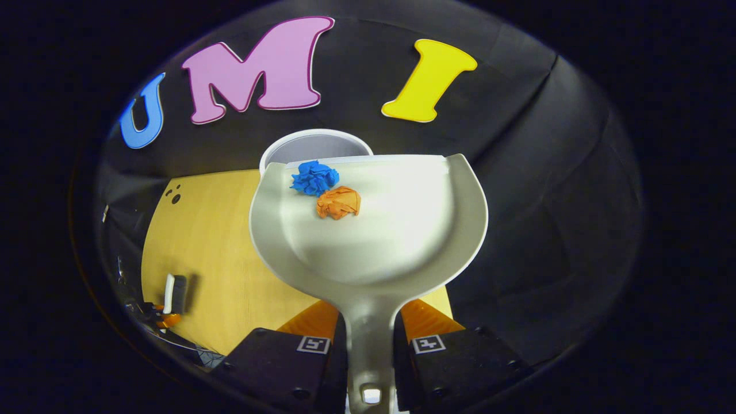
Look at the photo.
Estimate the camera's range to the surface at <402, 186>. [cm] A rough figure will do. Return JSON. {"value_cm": 18}
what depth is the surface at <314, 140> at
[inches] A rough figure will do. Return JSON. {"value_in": 16}
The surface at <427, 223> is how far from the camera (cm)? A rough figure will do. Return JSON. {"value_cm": 17}
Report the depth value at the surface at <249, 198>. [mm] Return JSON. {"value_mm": 497}
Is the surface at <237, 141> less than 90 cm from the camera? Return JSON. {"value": true}
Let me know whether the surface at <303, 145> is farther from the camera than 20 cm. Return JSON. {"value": true}
